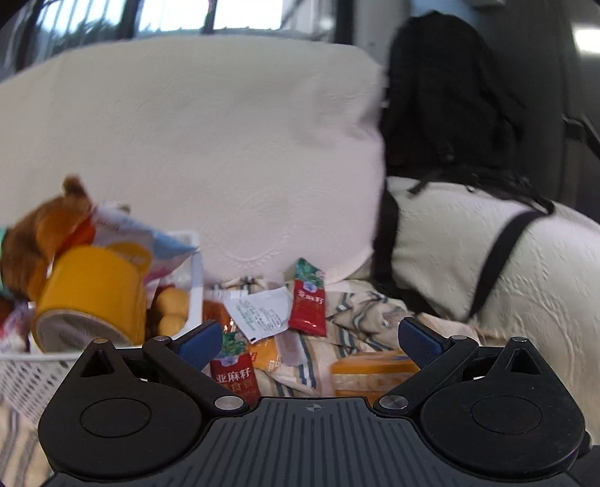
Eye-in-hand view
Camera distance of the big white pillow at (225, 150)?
About 0.418 m from the camera.
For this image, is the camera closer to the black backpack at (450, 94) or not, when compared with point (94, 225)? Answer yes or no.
No.
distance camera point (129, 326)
It's about 0.161 m away.
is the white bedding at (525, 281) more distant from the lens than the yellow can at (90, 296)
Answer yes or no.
Yes.
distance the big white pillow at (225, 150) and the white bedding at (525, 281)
Looks like 0.501 m.
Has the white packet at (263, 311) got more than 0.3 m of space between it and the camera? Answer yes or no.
Yes.
